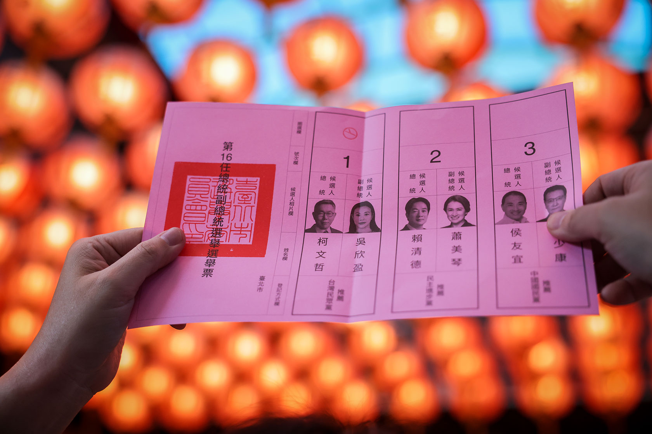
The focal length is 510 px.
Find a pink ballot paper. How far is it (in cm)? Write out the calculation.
Position in the image: (368, 213)
Edge pixels: (146, 220), (580, 204)
Span in pixels = √((580 - 146)² + (220 - 204)²) = 434 px
True span ≈ 26.5 cm
Depth = focal length · true span / span in pixels = 510 · 26.5 / 434 = 31.1 cm
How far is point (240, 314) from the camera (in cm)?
29.4
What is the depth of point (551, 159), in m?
0.304
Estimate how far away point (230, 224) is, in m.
0.319
